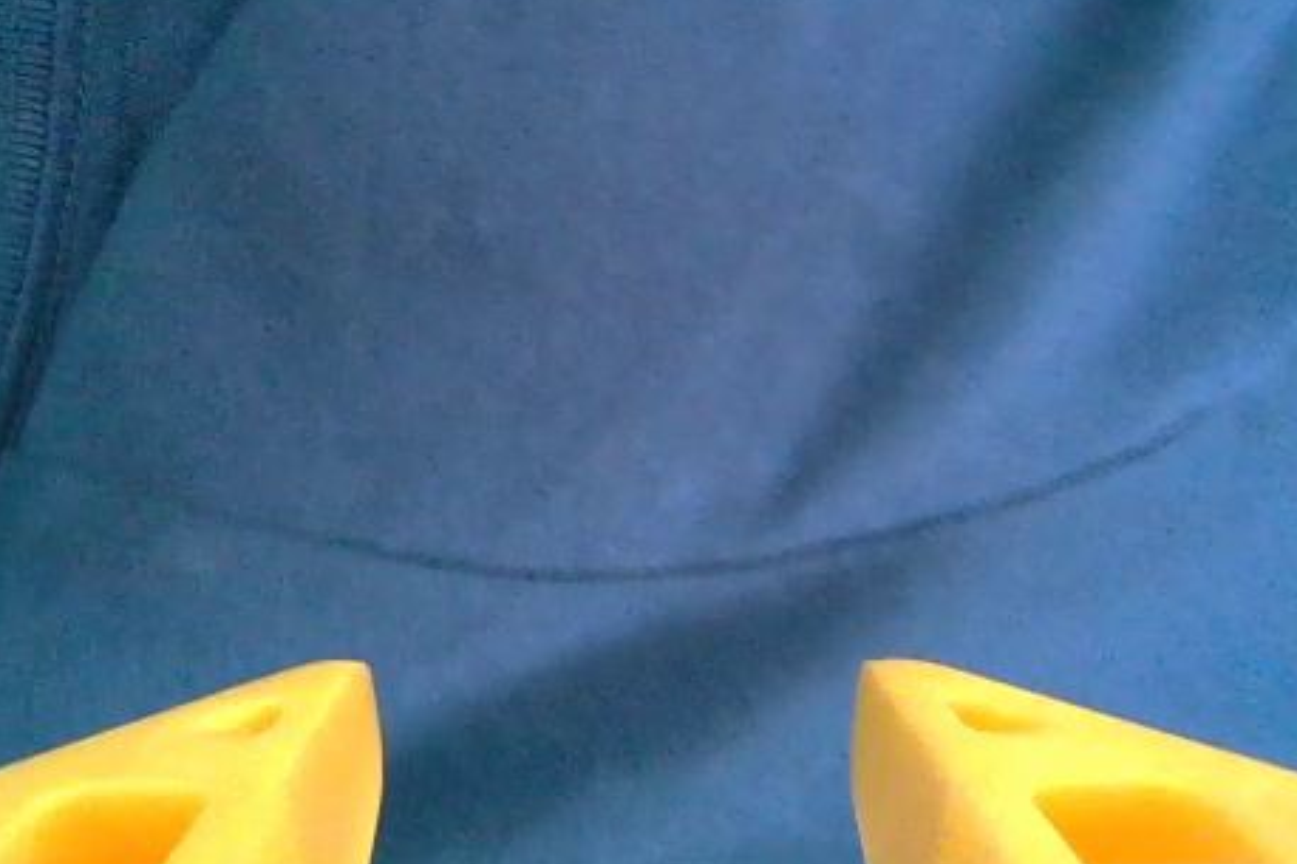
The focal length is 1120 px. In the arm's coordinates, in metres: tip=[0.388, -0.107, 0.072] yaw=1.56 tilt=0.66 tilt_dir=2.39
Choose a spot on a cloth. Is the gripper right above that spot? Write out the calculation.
Cloth: pixel (652, 185)
Going straight down, the gripper lands at: (427, 595)
Error right in the picture ≈ 0.030 m
Error up in the picture ≈ 0.051 m
Picture right, in the arm's axes = (cos(yaw), sin(yaw)) = (cos(1.56), sin(1.56)) = (0.011, 1.000)
Picture up, in the arm's axes = (-sin(yaw), cos(yaw)) = (-1.000, 0.011)
Move = error right * picture right + error up * picture up = 0.030 * (0.011, 1.000) + 0.051 * (-1.000, 0.011) = (-0.051, 0.031) m
New position = tip + move = (0.388, -0.107) + (-0.051, 0.031) = (0.337, -0.076) m
Length of the move = sqrt((-0.051)^2 + 0.031^2) = 0.060 m
Lined up (within 0.02 m)? 0.060 >= 0.02, so no
